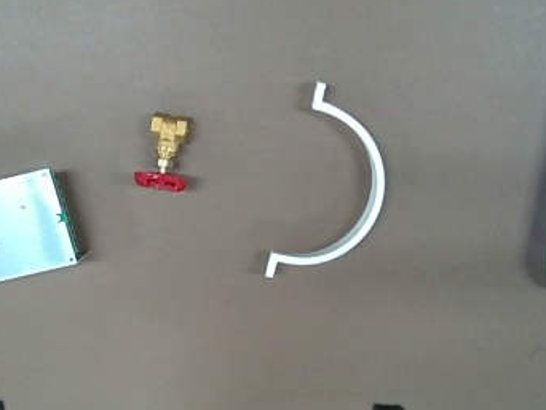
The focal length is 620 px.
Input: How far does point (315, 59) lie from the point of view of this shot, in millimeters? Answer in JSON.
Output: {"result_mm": 604}
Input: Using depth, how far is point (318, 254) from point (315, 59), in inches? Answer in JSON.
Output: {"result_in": 7.5}
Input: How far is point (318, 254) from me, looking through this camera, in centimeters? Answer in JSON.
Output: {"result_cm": 62.6}
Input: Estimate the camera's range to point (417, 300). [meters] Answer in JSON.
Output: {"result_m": 0.658}
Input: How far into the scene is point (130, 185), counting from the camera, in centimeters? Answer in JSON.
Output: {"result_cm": 62.3}
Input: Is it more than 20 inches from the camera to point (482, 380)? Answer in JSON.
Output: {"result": true}
